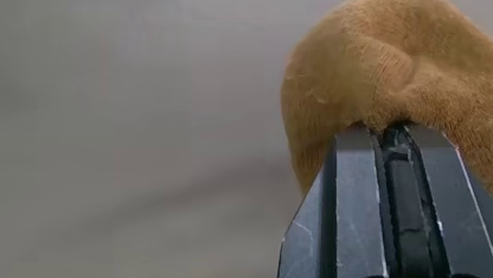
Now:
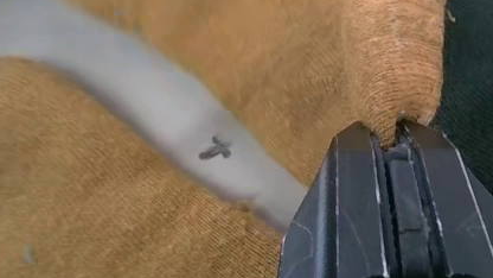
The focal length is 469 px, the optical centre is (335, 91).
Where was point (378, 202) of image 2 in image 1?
on the gripper
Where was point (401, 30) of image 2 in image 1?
moved
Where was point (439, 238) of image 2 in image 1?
on the gripper
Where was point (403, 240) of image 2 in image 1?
on the gripper
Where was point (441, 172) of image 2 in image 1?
on the gripper
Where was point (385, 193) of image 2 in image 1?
on the gripper
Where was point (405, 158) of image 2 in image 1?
on the gripper
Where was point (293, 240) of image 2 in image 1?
on the gripper
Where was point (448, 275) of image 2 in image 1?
on the gripper
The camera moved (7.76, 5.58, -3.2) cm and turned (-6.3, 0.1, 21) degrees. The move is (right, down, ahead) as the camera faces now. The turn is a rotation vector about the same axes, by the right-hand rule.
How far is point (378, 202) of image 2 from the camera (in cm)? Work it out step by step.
Same point in image 1: it moves with the camera, so can't triangulate
Depth ≈ 6.6 cm
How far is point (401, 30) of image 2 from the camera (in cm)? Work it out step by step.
Same point in image 1: it moved, so can't triangulate
Depth ≈ 9.6 cm
